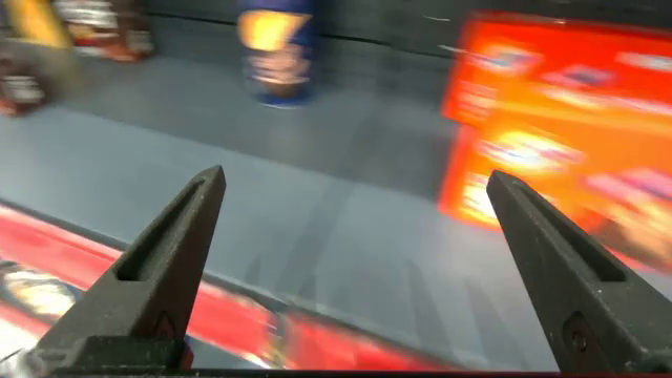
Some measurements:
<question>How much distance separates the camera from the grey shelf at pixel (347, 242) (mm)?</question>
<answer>261 millimetres.</answer>
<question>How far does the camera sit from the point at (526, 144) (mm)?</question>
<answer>224 millimetres.</answer>
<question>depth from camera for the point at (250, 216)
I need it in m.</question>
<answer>0.277 metres.</answer>
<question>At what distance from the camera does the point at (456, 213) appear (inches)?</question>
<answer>11.1 inches.</answer>
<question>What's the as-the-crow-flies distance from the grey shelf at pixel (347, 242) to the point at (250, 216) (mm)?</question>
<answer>80 millimetres.</answer>
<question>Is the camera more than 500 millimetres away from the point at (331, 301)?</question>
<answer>No.</answer>
